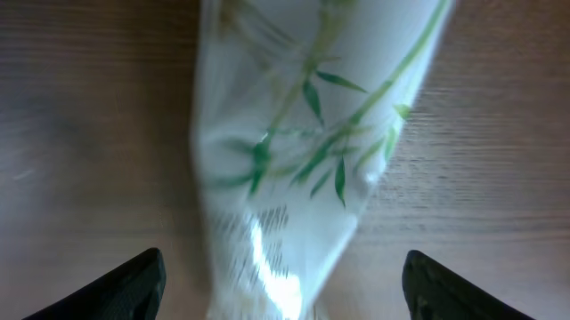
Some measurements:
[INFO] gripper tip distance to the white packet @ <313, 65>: 7.2 cm.
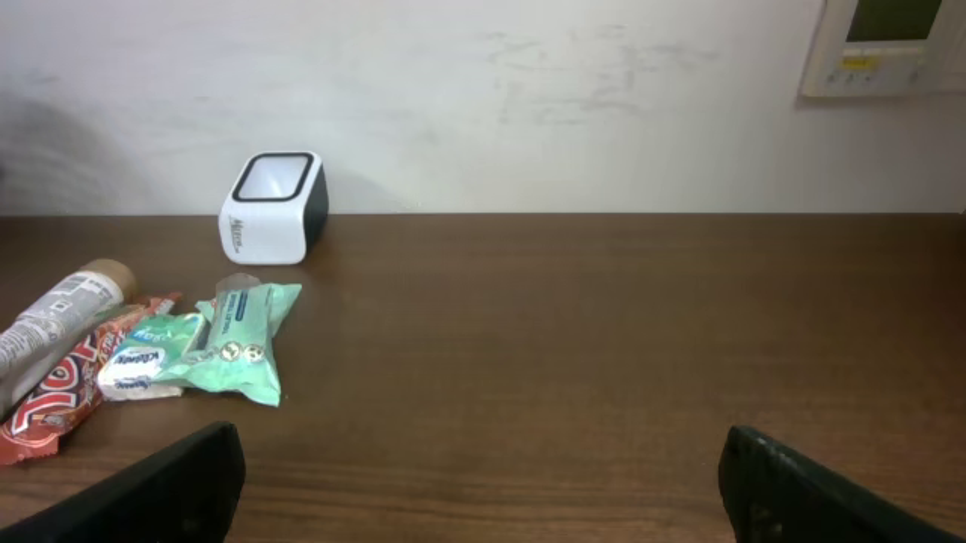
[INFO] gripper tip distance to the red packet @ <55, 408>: 35.4 cm.
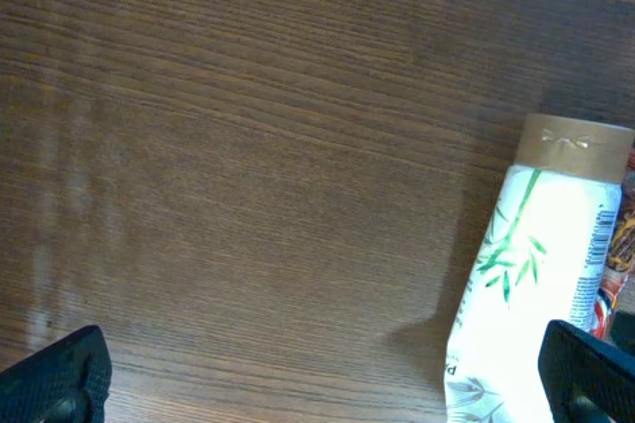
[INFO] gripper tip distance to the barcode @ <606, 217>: 16.6 cm.
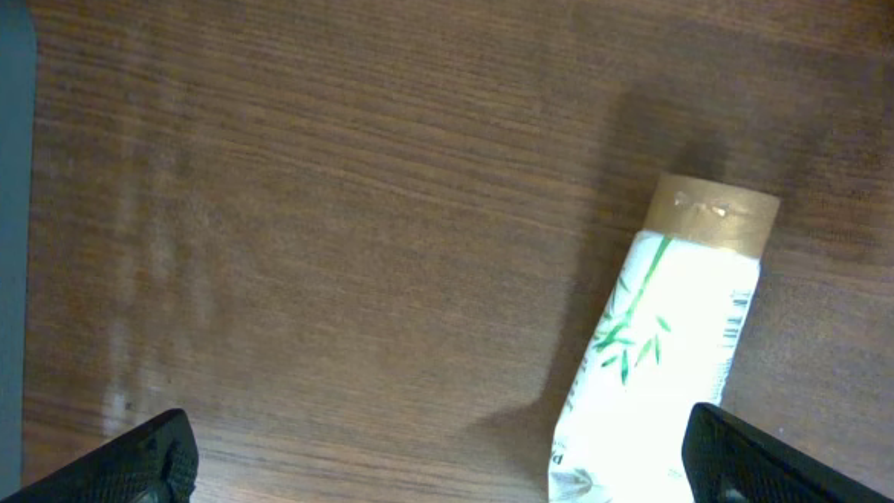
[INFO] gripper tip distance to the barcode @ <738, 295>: 15.9 cm.
